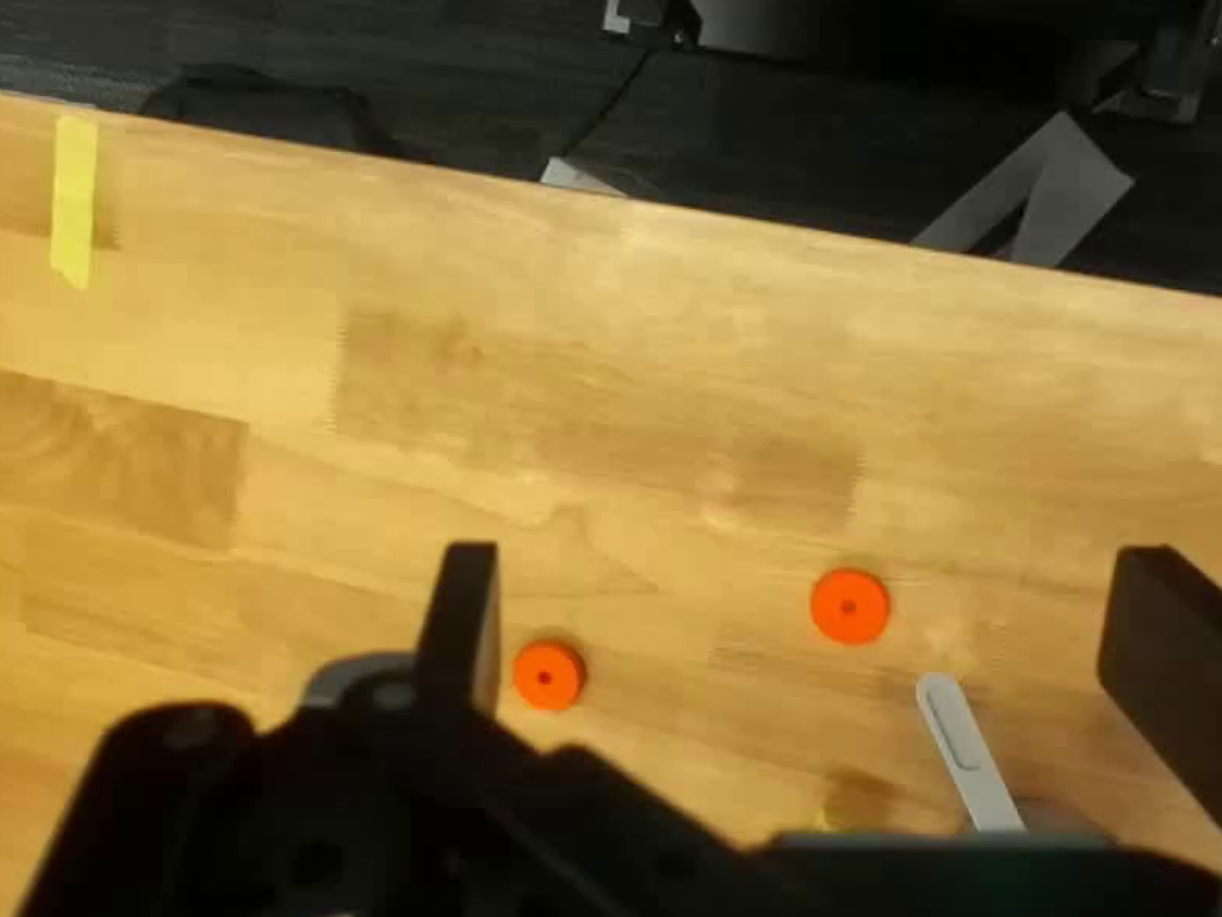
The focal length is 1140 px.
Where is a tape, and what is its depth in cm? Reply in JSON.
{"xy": [70, 234], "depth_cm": 60.9}
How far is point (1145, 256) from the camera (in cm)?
116.3
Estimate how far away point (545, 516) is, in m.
0.580
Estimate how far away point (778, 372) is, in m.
0.540
